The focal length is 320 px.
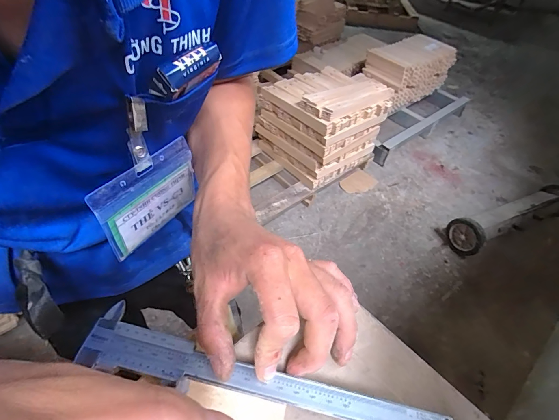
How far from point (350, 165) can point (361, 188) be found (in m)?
0.153

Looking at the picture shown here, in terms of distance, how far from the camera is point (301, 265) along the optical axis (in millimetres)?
209

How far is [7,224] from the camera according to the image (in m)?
0.269

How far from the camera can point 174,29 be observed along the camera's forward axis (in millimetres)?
220

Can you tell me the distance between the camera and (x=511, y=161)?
221.0 centimetres

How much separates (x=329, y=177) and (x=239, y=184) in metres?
1.375

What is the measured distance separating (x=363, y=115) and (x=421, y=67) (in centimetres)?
89.1

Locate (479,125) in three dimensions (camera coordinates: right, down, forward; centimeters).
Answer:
(145.3, -61.2, 234.5)

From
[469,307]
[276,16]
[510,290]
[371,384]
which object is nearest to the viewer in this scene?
[371,384]

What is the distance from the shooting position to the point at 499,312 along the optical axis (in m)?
1.309

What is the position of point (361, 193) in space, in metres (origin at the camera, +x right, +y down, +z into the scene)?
(0.446, -0.088, 1.748)

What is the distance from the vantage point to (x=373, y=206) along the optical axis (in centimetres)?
168.5

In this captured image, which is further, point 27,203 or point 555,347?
point 555,347

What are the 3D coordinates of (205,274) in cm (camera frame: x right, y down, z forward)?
(-4.8, 4.2, 20.8)

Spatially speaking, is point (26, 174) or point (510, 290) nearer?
point (26, 174)

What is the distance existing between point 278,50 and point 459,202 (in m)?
1.745

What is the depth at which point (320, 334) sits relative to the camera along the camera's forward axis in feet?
0.625

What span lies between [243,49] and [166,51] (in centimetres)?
10.5

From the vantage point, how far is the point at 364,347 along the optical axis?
0.734 ft

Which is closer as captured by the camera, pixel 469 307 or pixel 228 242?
pixel 228 242

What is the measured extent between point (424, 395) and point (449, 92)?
274.5cm

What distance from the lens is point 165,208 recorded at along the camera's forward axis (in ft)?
1.016

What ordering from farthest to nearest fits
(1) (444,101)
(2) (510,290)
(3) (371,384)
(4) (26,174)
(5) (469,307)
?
(1) (444,101) > (2) (510,290) > (5) (469,307) > (4) (26,174) > (3) (371,384)
